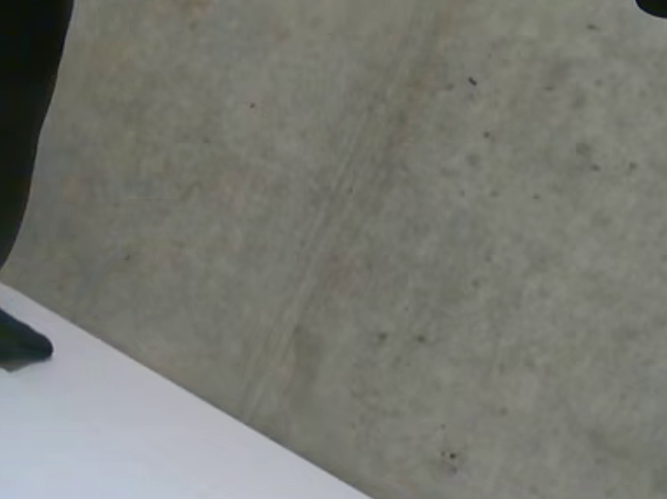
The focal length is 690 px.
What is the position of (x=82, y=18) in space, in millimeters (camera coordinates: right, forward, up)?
(-305, 829, 282)

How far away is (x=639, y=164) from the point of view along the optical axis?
63.5 cm

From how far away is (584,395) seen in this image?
648mm

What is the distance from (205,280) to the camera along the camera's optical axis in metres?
0.77

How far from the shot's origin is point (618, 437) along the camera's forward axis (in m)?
0.64

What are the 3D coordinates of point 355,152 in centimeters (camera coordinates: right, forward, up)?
(2.3, 72.0, 10.2)

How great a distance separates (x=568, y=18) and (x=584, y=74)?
58 millimetres

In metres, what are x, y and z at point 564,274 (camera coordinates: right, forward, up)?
(0.221, 0.655, -0.024)

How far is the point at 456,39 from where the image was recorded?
2.263 ft

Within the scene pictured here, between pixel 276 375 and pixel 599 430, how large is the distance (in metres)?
0.33

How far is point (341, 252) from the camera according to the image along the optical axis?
0.72m

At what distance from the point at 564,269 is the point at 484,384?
5.37 inches

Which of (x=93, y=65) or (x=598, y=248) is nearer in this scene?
(x=598, y=248)

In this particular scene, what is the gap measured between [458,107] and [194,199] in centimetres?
30.8

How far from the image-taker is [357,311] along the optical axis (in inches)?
28.24

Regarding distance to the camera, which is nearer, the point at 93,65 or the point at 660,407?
the point at 660,407

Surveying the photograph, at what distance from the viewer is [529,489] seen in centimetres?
66.2

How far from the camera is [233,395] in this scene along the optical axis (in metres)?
0.76

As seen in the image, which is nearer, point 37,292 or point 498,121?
point 498,121

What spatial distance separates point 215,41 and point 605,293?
0.49 m

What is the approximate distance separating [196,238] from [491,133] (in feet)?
1.12
